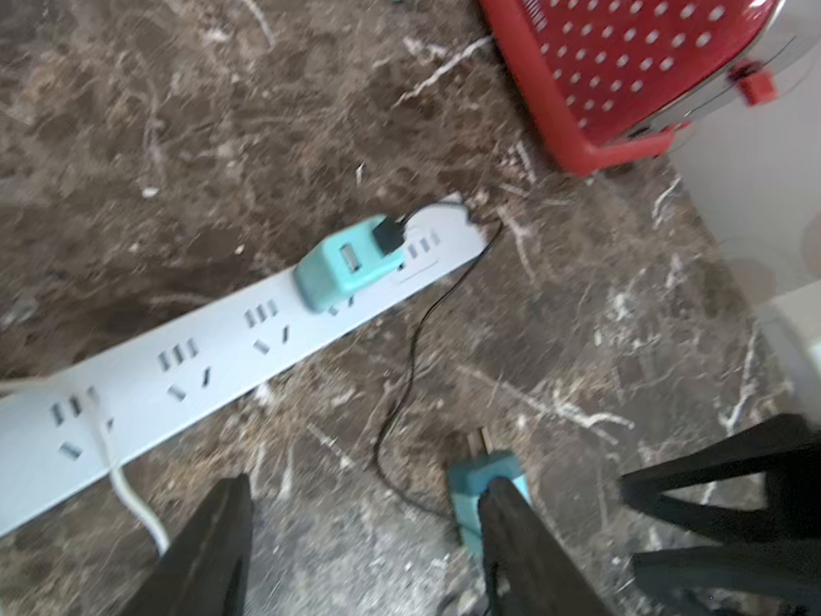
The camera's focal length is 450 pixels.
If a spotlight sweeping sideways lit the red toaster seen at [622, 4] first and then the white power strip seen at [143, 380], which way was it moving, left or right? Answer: left
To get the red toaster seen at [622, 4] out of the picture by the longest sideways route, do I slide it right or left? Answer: left
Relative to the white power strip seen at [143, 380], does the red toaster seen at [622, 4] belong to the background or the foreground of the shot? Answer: the background
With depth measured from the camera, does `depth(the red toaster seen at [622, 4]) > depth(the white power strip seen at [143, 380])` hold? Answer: yes
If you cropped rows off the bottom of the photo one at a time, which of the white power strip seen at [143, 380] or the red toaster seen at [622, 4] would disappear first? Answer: the white power strip
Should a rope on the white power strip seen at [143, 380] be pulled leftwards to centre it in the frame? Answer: no
